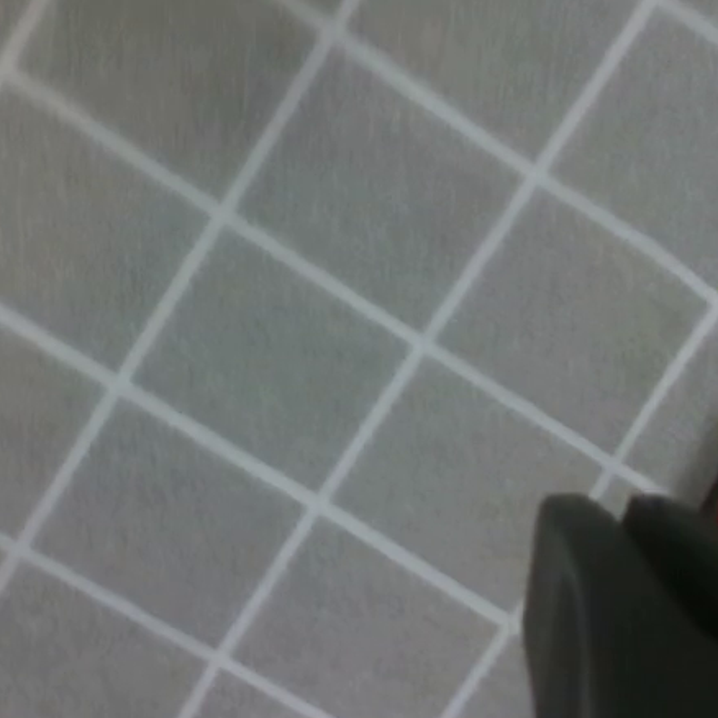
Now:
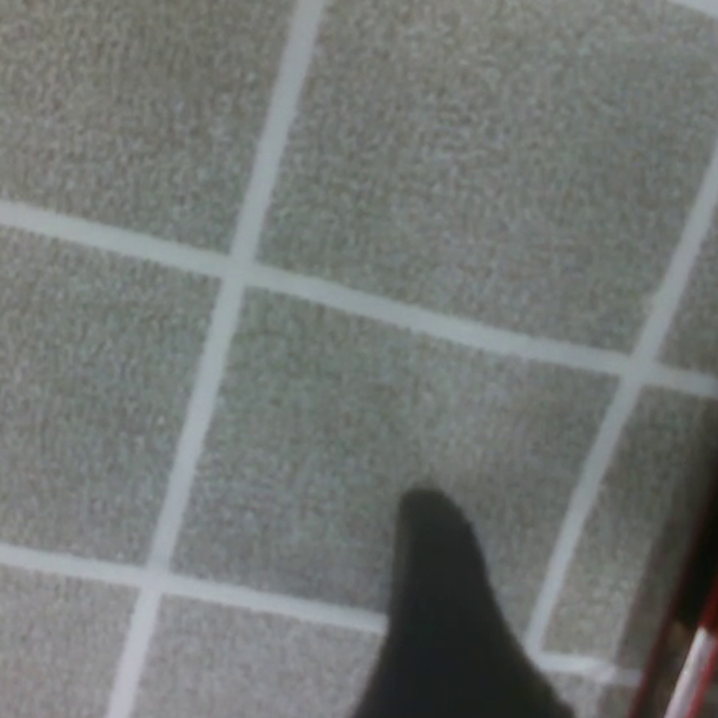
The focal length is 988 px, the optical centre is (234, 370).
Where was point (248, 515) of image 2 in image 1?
[489, 321]
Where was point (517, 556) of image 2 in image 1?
[627, 396]
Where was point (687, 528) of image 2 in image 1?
out of view
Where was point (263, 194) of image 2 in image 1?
[562, 139]
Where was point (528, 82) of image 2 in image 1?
[711, 126]
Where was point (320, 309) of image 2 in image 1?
[569, 212]
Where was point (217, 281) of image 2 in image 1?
[521, 178]
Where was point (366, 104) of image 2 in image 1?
[629, 109]
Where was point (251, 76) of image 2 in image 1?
[577, 76]
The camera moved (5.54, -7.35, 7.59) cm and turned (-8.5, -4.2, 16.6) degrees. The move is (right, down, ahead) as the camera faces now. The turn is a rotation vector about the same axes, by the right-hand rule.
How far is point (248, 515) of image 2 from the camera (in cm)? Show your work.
In image 1: (489, 321)
Lens distortion: small
Without the rotation = (489, 321) rotated by (8.5, 4.2, -16.6) degrees = (527, 86)
Shift in y = 86 - 515 = -429 px
Pixels from centre = 86 - 370 = -284 px
Depth = (focal length × move down - pixels from centre × move ahead) / shift = (988 × (-7.35) - (-284) × 7.59) / (-429) = (-7261.8 - (-2155.56)) / (-429) = -5106.24 / (-429) = 11.9 cm
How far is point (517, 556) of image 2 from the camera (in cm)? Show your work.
In image 1: (627, 396)
Lens distortion: small
Without the rotation = (627, 396) rotated by (8.5, 4.2, -16.6) degrees = (689, 119)
Shift in y = 119 - 556 = -437 px
Pixels from centre = 119 - 370 = -251 px
Depth = (focal length × move down - pixels from centre × move ahead) / shift = (988 × (-7.35) - (-251) × 7.59) / (-437) = (-7261.8 - (-1905.09)) / (-437) = -5356.71 / (-437) = 12.3 cm
